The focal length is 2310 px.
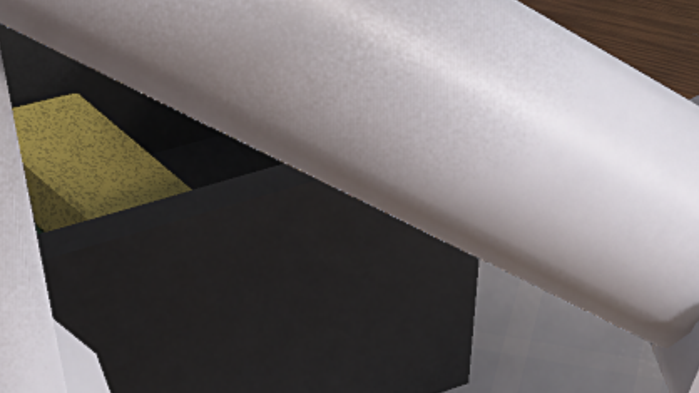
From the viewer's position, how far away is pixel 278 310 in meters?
0.82

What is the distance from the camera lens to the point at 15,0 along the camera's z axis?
541 millimetres

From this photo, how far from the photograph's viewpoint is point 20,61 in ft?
3.08

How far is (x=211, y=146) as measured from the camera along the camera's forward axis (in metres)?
1.01

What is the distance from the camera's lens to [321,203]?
800 millimetres

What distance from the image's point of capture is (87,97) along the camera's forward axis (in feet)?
3.17
